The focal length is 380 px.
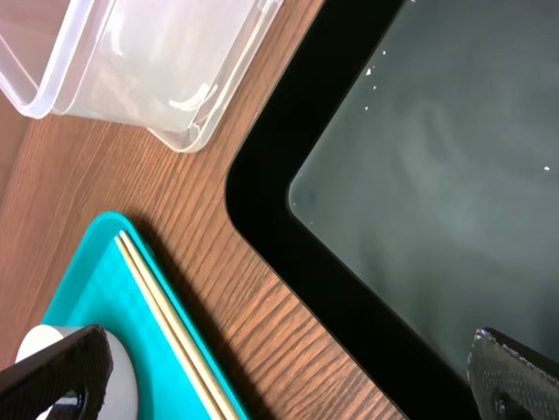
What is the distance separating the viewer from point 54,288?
39.6 cm

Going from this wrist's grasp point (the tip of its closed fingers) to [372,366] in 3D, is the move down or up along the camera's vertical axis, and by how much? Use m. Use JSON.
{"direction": "down", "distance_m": 0.027}

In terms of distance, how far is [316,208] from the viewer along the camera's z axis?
21.0 centimetres

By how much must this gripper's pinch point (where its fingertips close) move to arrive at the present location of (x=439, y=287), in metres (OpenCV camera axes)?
(0.071, 0.001, 0.075)

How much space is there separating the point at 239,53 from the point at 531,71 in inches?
6.59

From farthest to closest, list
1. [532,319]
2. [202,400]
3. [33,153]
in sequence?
[33,153]
[202,400]
[532,319]

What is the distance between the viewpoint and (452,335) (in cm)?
16.5

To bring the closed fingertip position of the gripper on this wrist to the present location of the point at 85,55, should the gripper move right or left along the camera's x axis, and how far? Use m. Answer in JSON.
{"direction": "left", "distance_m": 0.094}

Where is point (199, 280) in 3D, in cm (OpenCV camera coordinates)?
(-5.6, 4.9, 26.6)

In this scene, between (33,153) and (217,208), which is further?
(33,153)

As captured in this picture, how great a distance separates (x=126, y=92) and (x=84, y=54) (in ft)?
0.119

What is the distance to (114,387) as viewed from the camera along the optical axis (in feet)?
0.885

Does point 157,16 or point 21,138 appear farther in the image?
point 21,138

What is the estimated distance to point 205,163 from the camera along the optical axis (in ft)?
0.881

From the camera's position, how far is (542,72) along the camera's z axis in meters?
0.150

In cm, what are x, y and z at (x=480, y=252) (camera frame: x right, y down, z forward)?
(8.7, 1.8, 16.0)

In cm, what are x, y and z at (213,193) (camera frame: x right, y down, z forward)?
(-4.5, -1.2, 26.2)

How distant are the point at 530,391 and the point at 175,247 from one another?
247 mm

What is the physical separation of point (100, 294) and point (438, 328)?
0.283 metres

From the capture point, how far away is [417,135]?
0.179 meters

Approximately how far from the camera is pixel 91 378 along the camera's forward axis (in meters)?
0.088

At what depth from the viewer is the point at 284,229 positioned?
0.205 m

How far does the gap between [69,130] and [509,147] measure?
0.398 m

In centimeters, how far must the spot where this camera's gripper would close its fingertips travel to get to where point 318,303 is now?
7.0

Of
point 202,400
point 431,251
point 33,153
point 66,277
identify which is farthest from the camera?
point 33,153

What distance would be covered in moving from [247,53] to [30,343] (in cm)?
27.3

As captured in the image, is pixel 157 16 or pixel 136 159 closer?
pixel 157 16
